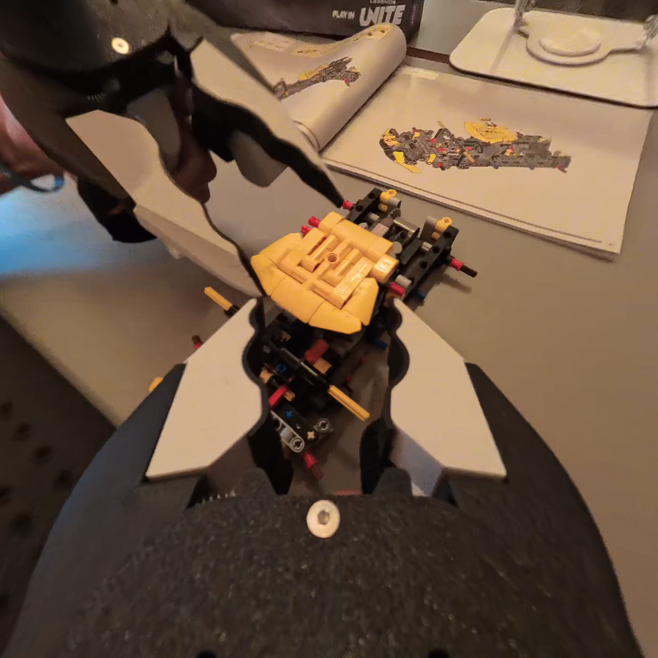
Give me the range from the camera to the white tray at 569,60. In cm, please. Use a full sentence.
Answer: Looking through the camera, the white tray at 569,60 is about 30.0 centimetres away.
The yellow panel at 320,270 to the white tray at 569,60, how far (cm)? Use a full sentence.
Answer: The distance of the yellow panel at 320,270 from the white tray at 569,60 is about 40.8 centimetres.
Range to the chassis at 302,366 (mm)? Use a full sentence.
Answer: Looking through the camera, the chassis at 302,366 is about 146 millimetres away.
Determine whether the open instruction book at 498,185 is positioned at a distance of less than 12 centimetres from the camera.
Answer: no
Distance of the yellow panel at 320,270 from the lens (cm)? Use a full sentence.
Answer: In camera coordinates, the yellow panel at 320,270 has a depth of 13.7 centimetres.
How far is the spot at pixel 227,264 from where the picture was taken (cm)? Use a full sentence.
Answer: The spot at pixel 227,264 is at a depth of 13.0 centimetres.
